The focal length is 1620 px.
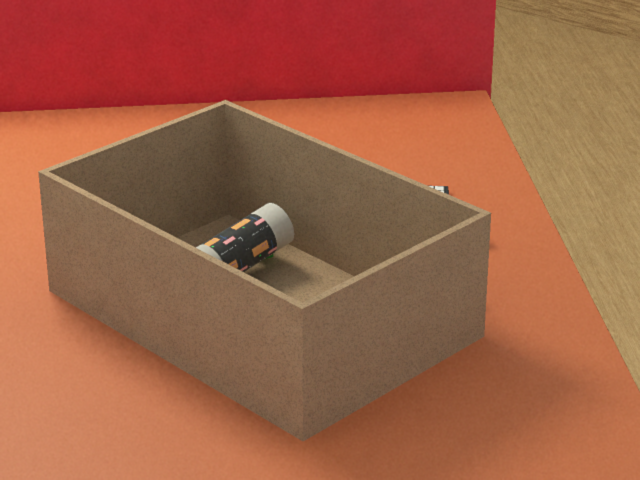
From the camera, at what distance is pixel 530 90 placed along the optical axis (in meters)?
5.806

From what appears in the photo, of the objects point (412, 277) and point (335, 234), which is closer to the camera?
point (412, 277)

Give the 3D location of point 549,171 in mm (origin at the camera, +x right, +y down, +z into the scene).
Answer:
(739, -221, 5228)

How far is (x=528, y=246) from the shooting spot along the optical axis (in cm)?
281.9

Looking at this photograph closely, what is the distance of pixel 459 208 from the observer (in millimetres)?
2485

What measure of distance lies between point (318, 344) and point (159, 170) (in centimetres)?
62.3

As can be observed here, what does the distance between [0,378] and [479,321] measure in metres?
0.741

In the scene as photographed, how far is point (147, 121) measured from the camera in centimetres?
328.1

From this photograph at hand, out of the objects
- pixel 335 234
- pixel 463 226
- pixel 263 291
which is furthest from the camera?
pixel 335 234

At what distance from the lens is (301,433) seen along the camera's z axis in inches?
90.87

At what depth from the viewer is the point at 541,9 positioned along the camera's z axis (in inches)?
253.03

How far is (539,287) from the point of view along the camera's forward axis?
2.695m

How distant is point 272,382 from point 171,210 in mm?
586

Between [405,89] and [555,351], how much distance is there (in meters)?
1.021

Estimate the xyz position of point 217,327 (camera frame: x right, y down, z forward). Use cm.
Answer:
(-15.0, 12.8, 236.9)

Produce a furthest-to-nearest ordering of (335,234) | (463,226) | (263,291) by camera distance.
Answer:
(335,234)
(463,226)
(263,291)

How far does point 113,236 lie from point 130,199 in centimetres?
25.2

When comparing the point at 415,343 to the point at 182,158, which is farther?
the point at 182,158

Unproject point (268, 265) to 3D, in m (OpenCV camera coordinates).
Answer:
(-0.087, 0.043, 2.755)

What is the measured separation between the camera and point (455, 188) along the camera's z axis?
118.75 inches

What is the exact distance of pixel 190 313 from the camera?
2407mm

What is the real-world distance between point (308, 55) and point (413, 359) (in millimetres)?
1070
